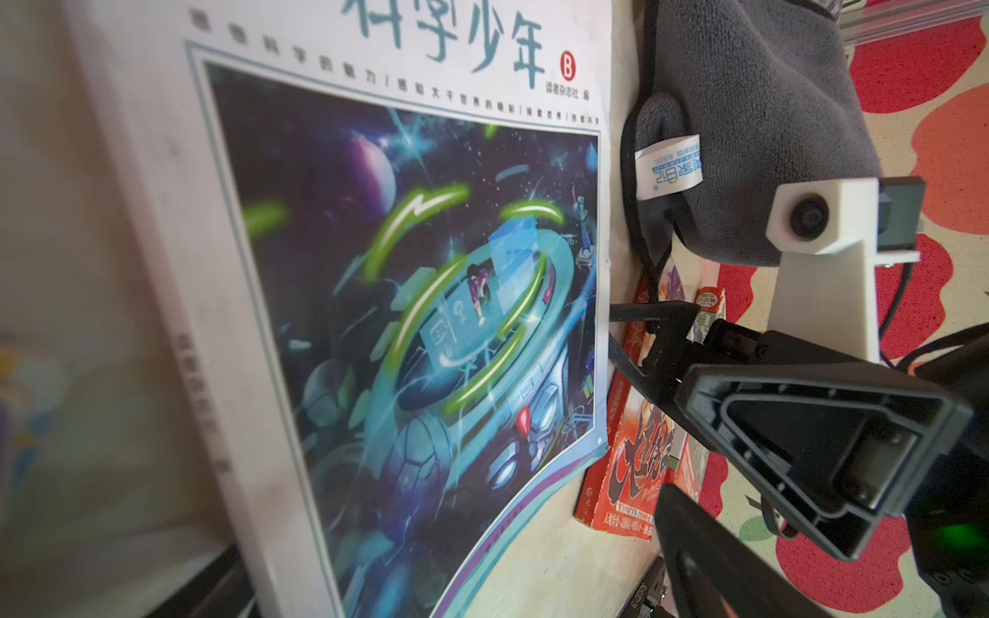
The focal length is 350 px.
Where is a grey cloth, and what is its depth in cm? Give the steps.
Pixel: (750, 84)
Edges: (634, 132), (866, 132)
Span in the image = 866 - 634 = 232 px
Real span ≈ 13.3 cm
Depth = focal length · real span / span in the image = 350 · 13.3 / 232 = 20.1 cm
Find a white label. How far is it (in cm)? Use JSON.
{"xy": [667, 161], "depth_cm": 20.6}
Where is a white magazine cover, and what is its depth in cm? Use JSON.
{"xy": [362, 155], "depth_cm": 8.1}
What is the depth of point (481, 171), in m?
0.11
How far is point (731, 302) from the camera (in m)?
0.60
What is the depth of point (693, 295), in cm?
43.7
